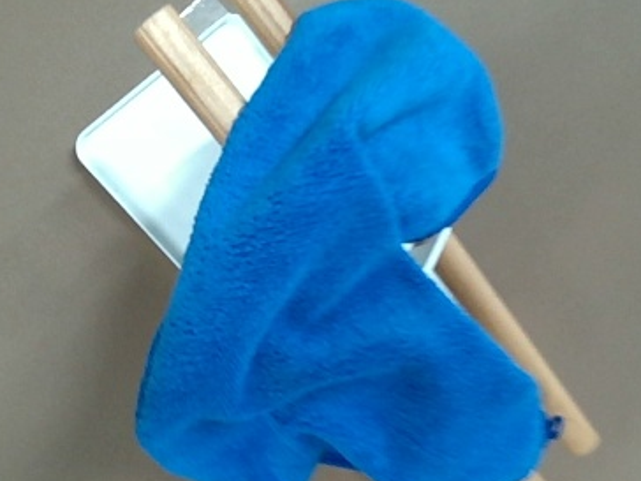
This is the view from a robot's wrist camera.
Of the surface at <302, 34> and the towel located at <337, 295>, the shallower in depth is the towel located at <337, 295>.
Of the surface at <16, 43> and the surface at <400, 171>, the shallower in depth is the surface at <400, 171>.
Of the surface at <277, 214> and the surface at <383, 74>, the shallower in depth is the surface at <277, 214>.
